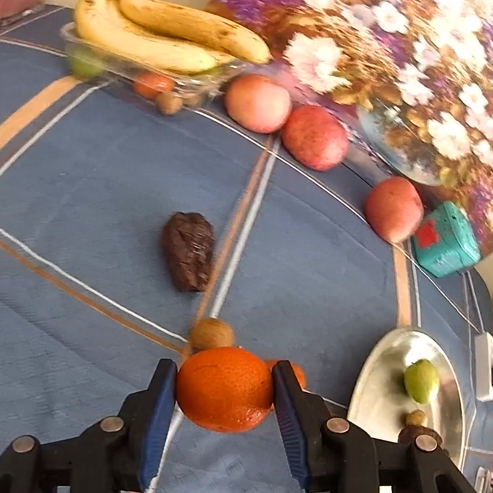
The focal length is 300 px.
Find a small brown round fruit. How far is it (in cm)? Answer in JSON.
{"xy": [211, 333], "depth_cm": 18.5}
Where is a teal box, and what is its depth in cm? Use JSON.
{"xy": [443, 242], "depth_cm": 32.1}
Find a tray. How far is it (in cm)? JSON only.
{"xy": [381, 402], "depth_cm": 24.8}
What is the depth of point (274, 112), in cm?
28.0
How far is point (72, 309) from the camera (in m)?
0.173
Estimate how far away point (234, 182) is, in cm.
26.1
